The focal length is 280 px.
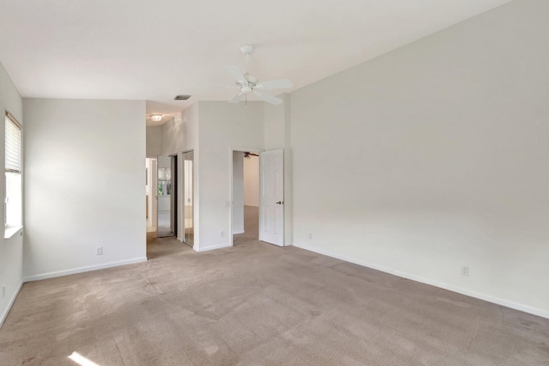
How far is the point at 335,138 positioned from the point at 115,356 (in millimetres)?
4161

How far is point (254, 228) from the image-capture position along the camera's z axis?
7.98 metres

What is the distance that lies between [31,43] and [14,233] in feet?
6.95

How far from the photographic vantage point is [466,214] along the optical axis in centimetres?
335

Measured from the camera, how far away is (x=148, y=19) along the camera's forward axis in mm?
2494

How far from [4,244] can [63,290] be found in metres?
0.96

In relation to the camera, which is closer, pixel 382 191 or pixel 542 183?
pixel 542 183

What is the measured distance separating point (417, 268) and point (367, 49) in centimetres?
306

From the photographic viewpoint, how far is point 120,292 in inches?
137

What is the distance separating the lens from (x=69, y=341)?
7.97 feet

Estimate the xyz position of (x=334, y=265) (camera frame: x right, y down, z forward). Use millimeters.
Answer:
(964, 1325, 4506)

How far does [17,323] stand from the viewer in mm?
2734

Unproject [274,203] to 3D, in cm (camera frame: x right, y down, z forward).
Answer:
(1, 43, 592)

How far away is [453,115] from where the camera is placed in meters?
3.45

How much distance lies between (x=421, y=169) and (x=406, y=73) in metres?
1.35

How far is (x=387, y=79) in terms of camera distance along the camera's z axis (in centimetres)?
412

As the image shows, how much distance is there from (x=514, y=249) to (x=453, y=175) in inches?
38.8

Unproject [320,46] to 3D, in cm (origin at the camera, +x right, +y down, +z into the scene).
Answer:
(57, -172, 354)

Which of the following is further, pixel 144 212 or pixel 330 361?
pixel 144 212

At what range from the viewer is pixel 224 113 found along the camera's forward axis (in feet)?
18.7

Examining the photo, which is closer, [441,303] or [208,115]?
[441,303]

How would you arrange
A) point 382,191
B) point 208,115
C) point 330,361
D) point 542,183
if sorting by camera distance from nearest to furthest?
point 330,361 < point 542,183 < point 382,191 < point 208,115

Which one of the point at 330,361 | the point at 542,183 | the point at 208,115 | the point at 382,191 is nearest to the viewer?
the point at 330,361
